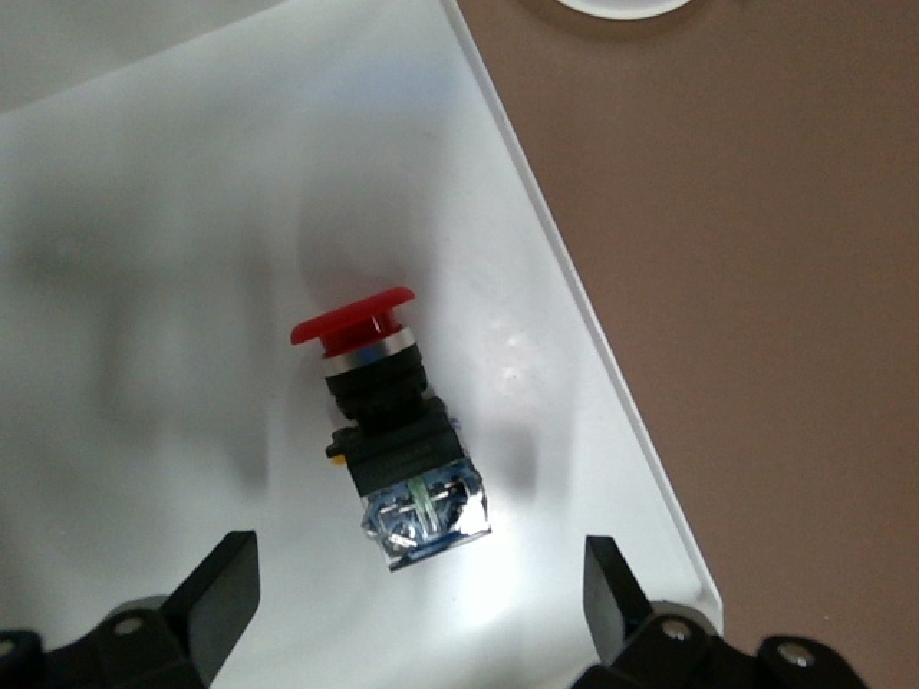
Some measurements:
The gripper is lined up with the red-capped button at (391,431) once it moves 0.010m to the left and 0.035m up.
